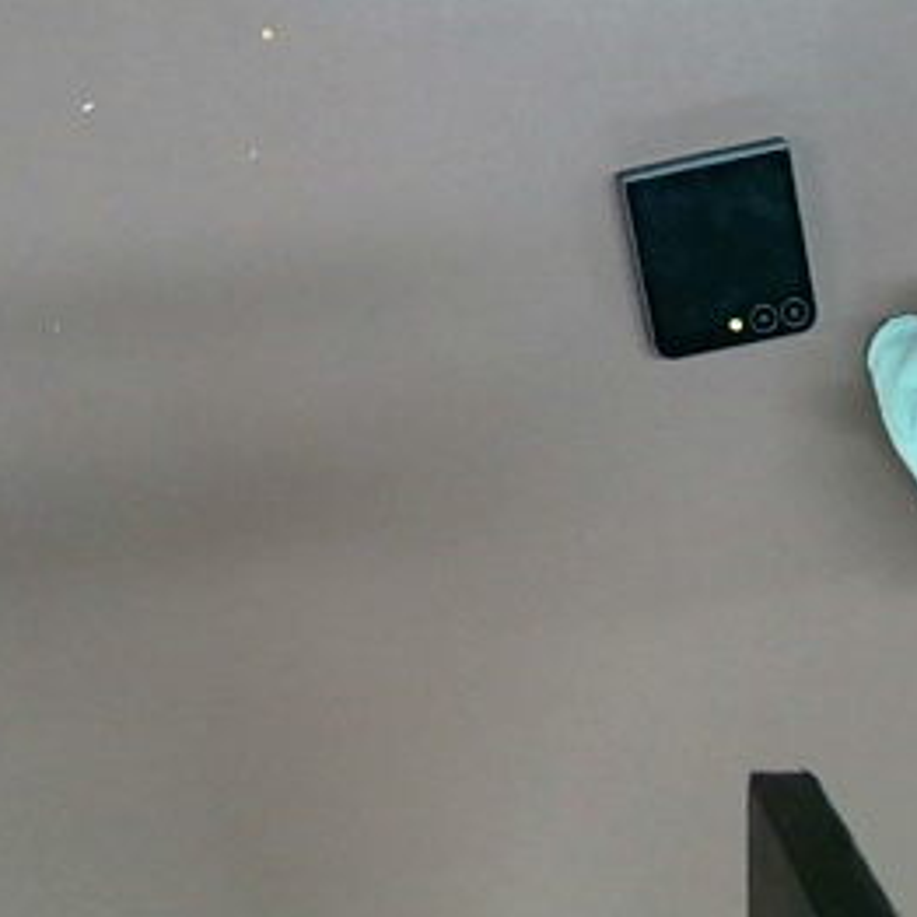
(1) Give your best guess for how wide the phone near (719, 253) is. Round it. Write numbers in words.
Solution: Three inches
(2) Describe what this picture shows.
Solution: A folded black flip phone lies on a plain grey surface with a few tiny pale specks, while part of a light turquoise object shows at the right edge and a dark gripper finger at the bottom right.
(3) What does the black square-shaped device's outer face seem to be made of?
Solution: It seems to be made of smooth, dark glass.
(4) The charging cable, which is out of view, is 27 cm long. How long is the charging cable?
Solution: 27 cm
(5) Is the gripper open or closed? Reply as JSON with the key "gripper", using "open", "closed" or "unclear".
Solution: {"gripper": "unclear"}
